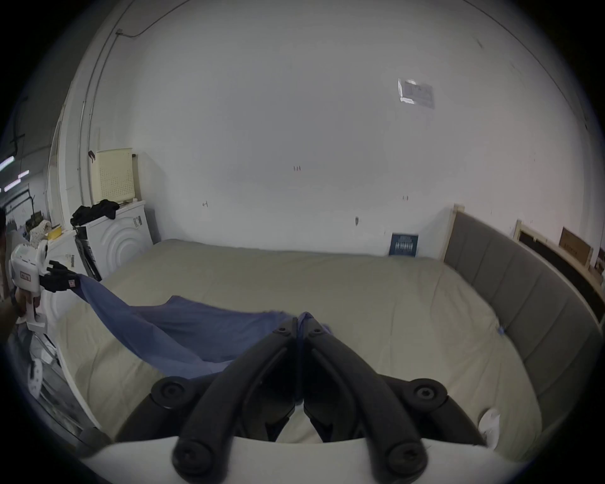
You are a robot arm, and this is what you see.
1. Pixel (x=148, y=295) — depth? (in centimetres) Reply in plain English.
Depth: 57.5 cm.
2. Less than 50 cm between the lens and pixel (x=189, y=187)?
No.
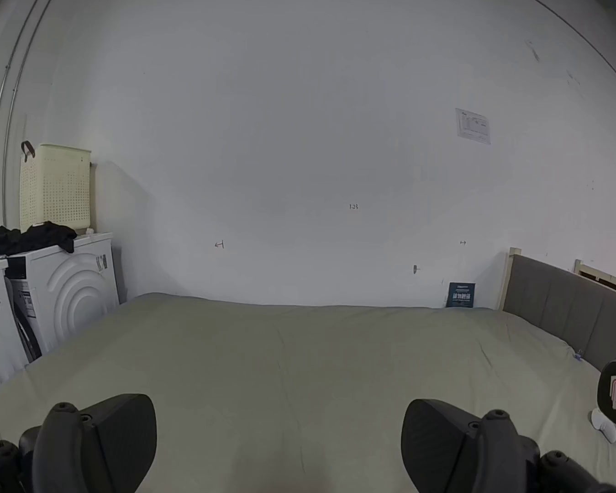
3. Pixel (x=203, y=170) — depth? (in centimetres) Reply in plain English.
Depth: 118.3 cm.
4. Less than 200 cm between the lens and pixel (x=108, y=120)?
Yes.
